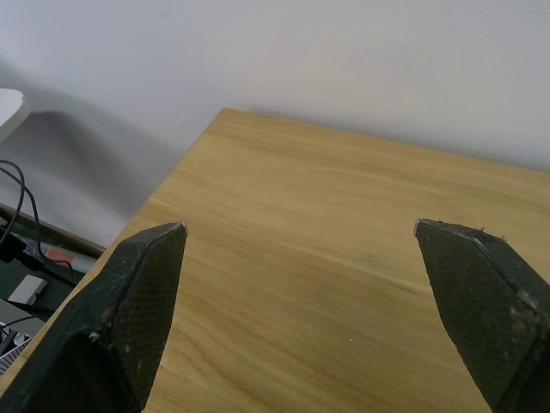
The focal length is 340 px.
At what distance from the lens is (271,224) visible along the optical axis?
9.08 inches

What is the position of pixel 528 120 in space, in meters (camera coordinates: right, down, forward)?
(0.160, -0.053, 0.211)

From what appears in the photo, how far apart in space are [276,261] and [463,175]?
0.146 metres

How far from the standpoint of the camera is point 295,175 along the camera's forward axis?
0.257 m

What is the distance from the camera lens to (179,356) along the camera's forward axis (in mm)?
180

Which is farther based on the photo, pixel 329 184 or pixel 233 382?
pixel 329 184

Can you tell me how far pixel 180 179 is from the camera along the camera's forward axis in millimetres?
271

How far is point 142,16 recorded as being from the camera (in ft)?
0.903

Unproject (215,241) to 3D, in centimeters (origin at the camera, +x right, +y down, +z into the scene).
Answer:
(-4.0, 2.4, 22.6)

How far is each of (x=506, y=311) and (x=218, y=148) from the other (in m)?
0.252

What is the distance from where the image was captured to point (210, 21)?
0.827 feet

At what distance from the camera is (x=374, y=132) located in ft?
0.863

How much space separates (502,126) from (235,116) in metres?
0.207

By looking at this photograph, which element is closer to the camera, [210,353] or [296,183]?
[210,353]

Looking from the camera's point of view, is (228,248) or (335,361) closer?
(335,361)

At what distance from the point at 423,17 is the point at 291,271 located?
16.6 centimetres

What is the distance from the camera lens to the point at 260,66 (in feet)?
0.861

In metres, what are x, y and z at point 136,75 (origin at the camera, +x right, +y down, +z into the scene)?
(-0.136, -0.127, 0.330)

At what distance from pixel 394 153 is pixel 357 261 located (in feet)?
0.330

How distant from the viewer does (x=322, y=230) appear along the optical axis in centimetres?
22.3

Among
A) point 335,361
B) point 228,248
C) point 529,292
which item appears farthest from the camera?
point 228,248

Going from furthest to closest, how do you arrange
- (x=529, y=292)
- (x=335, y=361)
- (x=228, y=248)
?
(x=228, y=248) > (x=335, y=361) > (x=529, y=292)

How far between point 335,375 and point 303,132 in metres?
0.196
